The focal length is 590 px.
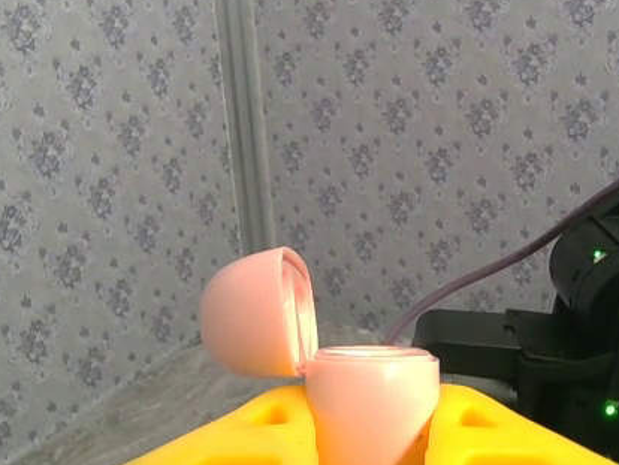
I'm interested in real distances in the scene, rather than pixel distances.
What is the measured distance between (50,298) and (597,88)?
66.1 cm

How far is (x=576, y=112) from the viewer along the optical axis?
25.92 inches

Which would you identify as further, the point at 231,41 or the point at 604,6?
the point at 231,41

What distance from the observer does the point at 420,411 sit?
0.264 ft

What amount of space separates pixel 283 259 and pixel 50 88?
63.9 centimetres

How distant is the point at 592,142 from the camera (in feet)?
2.16

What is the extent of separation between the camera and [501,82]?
2.276 feet

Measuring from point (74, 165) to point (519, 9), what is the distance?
54.4cm

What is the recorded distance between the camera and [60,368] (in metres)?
0.70

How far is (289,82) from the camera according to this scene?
85.4cm

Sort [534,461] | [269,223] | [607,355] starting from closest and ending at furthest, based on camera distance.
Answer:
[534,461] → [607,355] → [269,223]

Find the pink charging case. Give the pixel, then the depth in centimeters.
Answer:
(358, 461), 7.9 centimeters

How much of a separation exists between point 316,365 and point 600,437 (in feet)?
0.86

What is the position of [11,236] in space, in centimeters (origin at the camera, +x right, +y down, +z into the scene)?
(-30.7, 0.4, 63.3)

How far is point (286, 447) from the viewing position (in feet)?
0.24

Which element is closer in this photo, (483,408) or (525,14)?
(483,408)

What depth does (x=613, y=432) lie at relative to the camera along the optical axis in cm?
28.4

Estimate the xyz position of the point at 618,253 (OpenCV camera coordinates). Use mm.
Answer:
(146, 10, 265)
